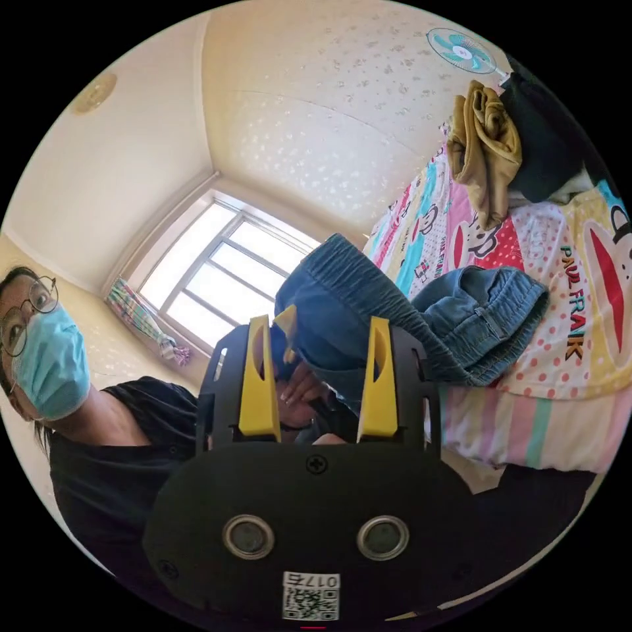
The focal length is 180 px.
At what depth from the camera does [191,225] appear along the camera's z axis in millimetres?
2129

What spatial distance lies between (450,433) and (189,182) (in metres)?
3.347

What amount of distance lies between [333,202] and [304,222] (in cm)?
50.0

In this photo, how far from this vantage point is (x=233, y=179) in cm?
209.7

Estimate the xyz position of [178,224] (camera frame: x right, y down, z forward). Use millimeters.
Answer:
(-1935, -1368, 1940)

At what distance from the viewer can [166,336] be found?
1540 mm

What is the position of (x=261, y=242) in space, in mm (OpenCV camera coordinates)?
(-750, -1090, 2318)

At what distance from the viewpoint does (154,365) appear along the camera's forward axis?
136.4cm

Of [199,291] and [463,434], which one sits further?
[199,291]

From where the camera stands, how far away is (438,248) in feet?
1.542

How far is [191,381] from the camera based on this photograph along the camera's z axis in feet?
5.358

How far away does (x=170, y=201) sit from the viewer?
1.710 m

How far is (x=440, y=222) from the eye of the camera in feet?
1.690

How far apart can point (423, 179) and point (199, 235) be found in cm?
272.8

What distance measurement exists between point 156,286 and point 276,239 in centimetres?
180.7

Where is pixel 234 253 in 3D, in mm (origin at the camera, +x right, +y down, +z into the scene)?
(-1091, -907, 2198)

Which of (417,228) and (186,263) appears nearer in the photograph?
(417,228)

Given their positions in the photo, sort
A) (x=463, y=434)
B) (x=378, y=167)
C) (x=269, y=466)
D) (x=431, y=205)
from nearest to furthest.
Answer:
1. (x=269, y=466)
2. (x=463, y=434)
3. (x=431, y=205)
4. (x=378, y=167)

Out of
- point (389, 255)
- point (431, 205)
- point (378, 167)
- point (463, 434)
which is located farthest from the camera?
point (378, 167)

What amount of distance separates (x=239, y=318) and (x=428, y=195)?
6.830ft

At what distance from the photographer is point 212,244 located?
2.129m

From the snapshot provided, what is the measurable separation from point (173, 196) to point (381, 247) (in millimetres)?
2762

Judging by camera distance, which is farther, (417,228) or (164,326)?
(164,326)
